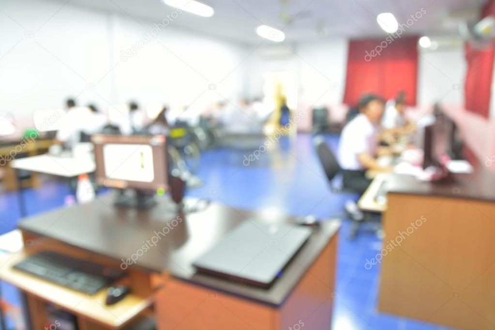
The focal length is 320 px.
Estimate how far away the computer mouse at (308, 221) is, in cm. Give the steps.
Opposite edges: (297, 221), (320, 222)
Actual size ≈ 11.8 cm
Apparent size = √((320 − 297)² + (222 − 221)²) = 23 px
Depth = focal length × actual size / apparent size = 320 × 11.8 / 23 = 164.2 cm
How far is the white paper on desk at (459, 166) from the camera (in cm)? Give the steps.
Opposite edges: (446, 166), (472, 166)
Actual size ≈ 22.6 cm
Apparent size = 472 − 446 = 26 px
Depth = focal length × actual size / apparent size = 320 × 22.6 / 26 = 278.2 cm
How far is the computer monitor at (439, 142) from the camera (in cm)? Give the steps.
Opposite edges: (441, 116), (439, 167)
Actual size ≈ 37.1 cm
Apparent size = √((441 − 439)² + (167 − 116)²) = 51 px
Depth = focal length × actual size / apparent size = 320 × 37.1 / 51 = 232.8 cm
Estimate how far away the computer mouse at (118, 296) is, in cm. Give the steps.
Opposite edges: (105, 302), (130, 288)
Actual size ≈ 11.7 cm
Apparent size = √((130 − 105)² + (302 − 288)²) = 29 px
Depth = focal length × actual size / apparent size = 320 × 11.7 / 29 = 129.1 cm
